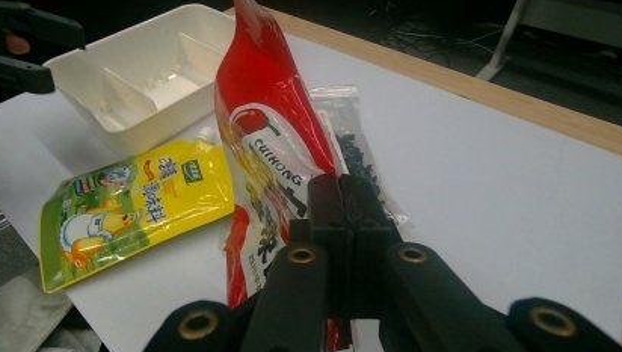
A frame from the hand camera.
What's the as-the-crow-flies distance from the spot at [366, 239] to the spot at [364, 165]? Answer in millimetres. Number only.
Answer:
296
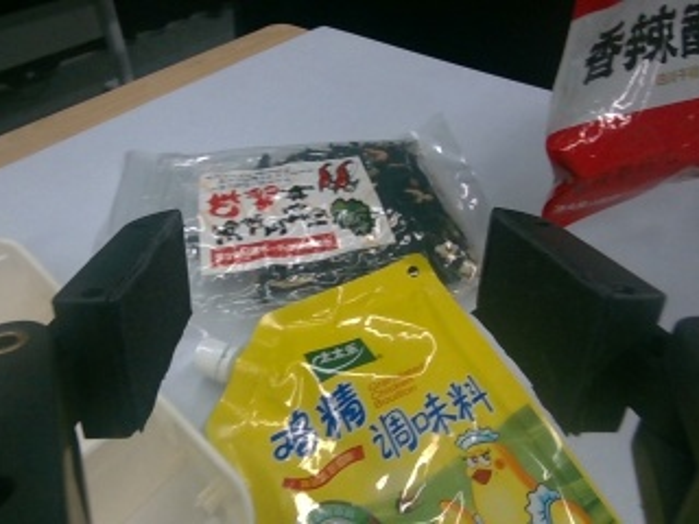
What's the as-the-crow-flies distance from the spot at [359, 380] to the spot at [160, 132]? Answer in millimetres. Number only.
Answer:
320
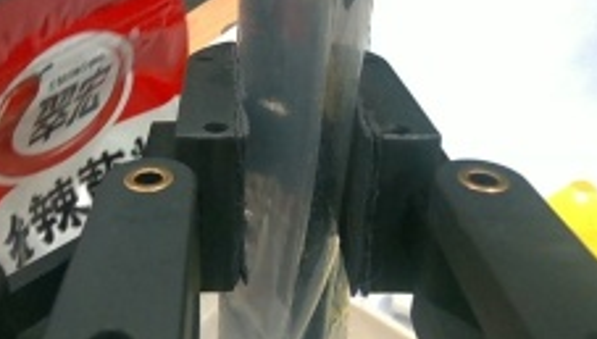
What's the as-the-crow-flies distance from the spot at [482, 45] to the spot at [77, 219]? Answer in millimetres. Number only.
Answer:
382
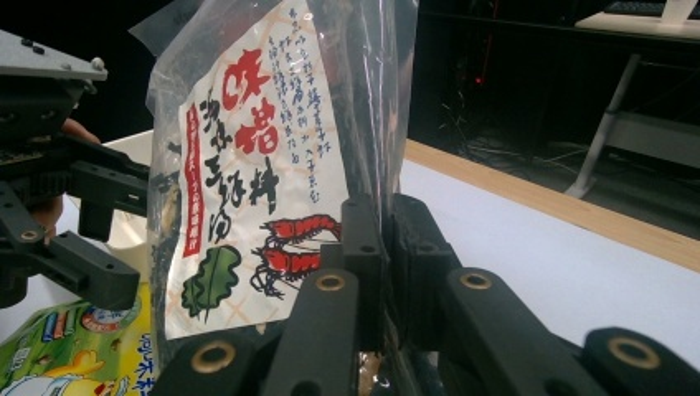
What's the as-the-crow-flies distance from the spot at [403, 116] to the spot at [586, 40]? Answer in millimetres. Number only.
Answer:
1211
